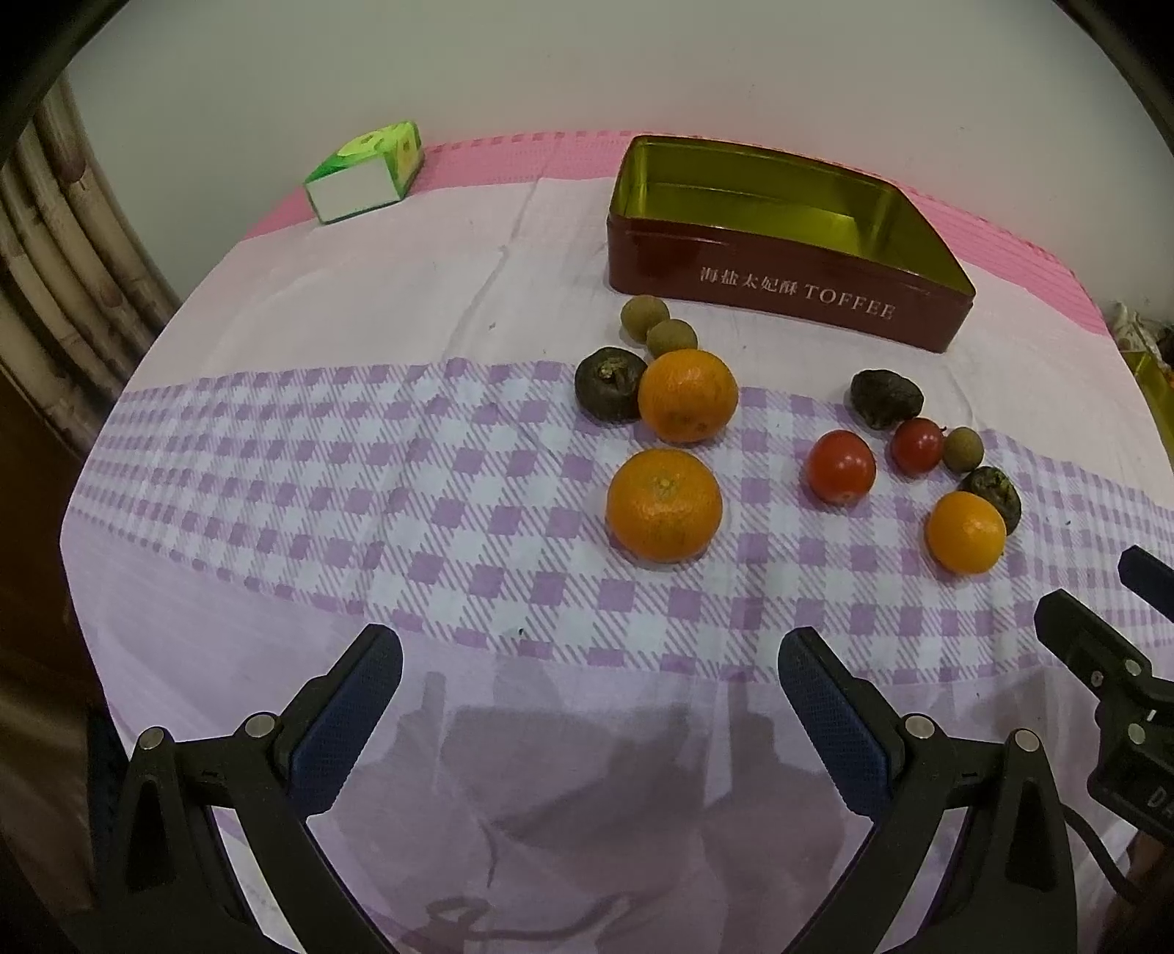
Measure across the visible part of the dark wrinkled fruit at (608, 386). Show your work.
Real size ~ 3.6 cm
Opposite edges: (603, 421), (614, 347)
Apparent size = sqrt((614 - 603)**2 + (421 - 347)**2) = 75 px
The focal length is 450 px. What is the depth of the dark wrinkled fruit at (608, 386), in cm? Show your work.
Distance from the camera = focal length * real size / apparent size = 450 * 3.6 / 75 = 21.6 cm
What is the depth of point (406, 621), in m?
0.173
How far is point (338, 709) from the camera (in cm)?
7.2
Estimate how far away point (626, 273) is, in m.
0.237
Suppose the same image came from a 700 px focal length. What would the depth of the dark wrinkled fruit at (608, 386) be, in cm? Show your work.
Distance from the camera = focal length * real size / apparent size = 700 * 3.6 / 75 = 33.6 cm
